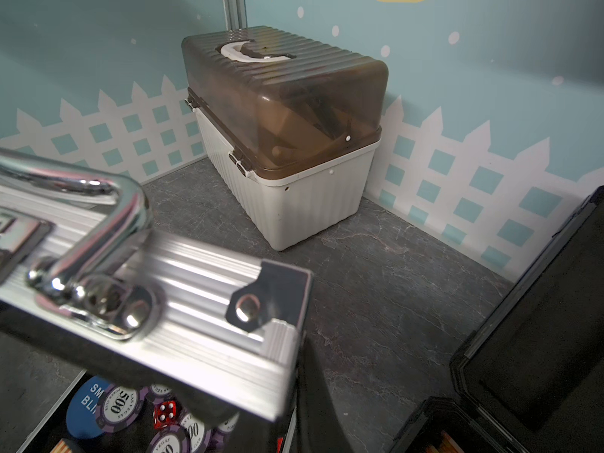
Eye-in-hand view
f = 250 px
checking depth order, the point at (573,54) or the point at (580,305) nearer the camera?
the point at (580,305)
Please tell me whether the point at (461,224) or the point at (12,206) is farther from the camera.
the point at (461,224)
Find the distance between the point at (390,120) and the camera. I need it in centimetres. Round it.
around 43 cm
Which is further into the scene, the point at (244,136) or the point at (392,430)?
the point at (244,136)
